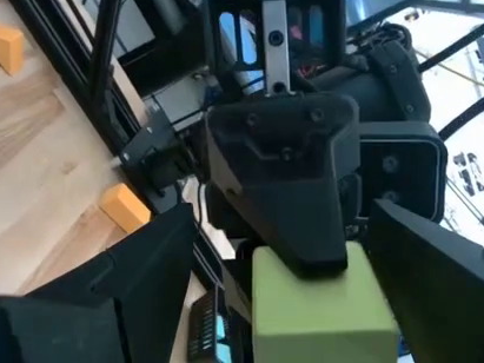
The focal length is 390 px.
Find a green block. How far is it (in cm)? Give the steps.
Position in the image: (323, 319)
Edges: (252, 302), (386, 302)
Size in the image = 386 - 252 = 134 px
Actual size ~ 3.0 cm
Distance = focal length * actual size / size in the image = 390 * 3.0 / 134 = 8.7 cm
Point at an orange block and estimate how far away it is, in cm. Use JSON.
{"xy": [0, 38], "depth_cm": 39.6}
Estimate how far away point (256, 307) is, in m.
0.088
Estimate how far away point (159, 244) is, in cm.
7.8
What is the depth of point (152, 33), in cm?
91.5
